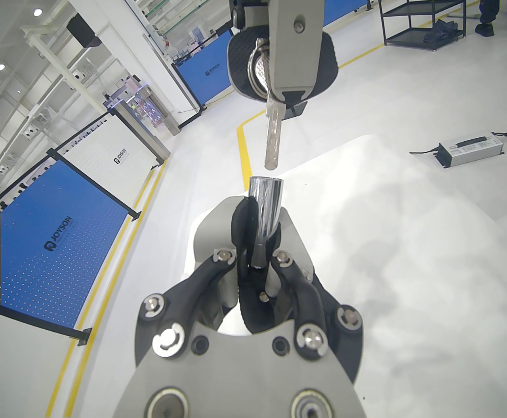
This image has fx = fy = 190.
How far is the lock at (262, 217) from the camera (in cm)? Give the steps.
Real size ≈ 5.5 cm
Endpoints: (258, 268), (266, 177)
Size in the image = √((266 - 258)² + (268 - 177)²) = 91 px
Distance = focal length × real size / size in the image = 190 × 5.5 / 91 = 11.5 cm
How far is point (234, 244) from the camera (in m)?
0.102
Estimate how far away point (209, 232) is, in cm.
10.5
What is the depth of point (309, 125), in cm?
190.4
